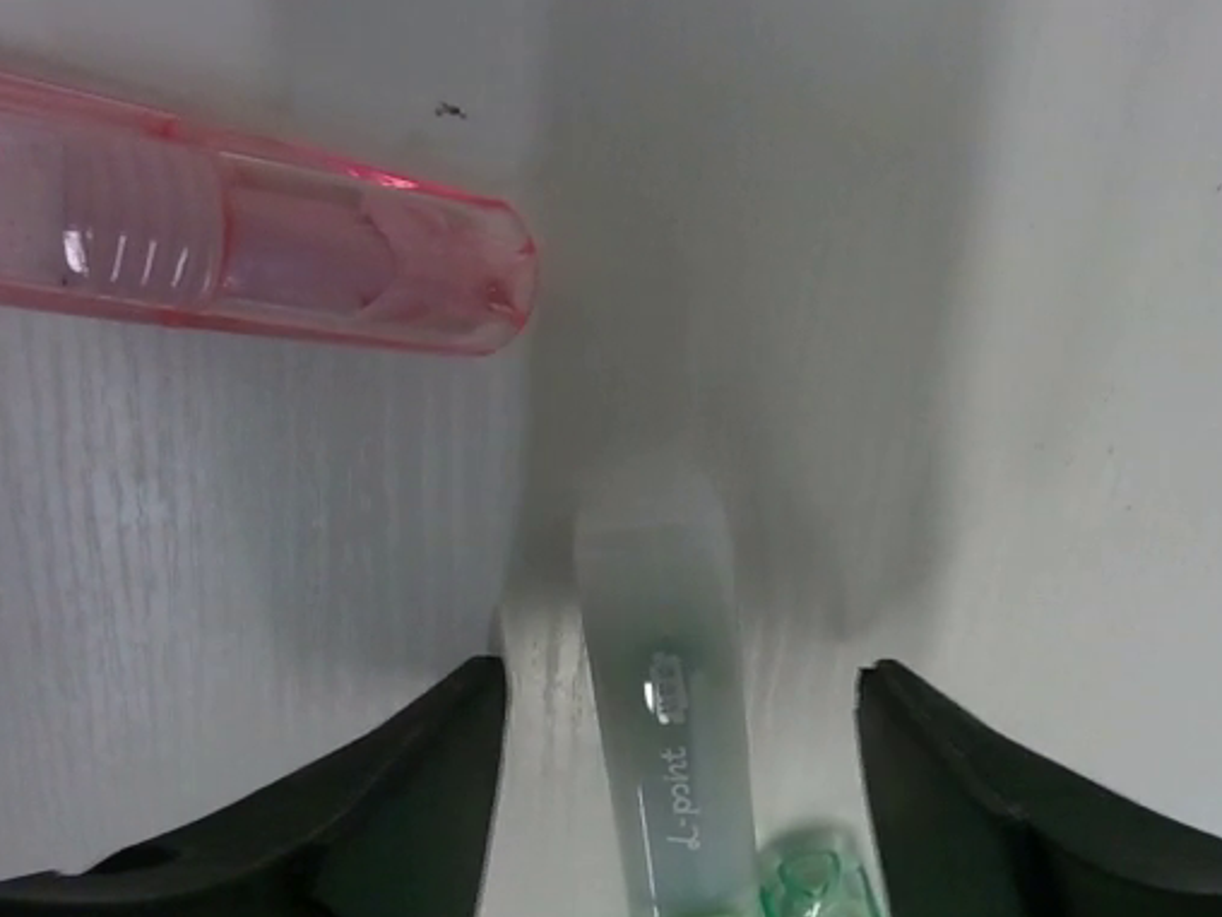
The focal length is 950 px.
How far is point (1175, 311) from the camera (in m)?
0.14
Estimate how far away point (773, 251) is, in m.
0.13
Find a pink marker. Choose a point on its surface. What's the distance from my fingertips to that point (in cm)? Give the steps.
Where the fingertips would meet: pixel (678, 676), depth ≈ 14.9 cm
Pink marker: pixel (56, 200), depth ≈ 10.9 cm
Ahead = object depth - fingertip depth = 10.9 - 14.9 = -4.0 cm
Right of the fingertips ≈ -7.2 cm
Down from the fingertips ≈ -6.1 cm
Total distance = √(ahead² + right² + down²) = √((-4.0)² + (-7.2)² + (-6.1)²) = 10.2 cm
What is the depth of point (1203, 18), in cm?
12.7
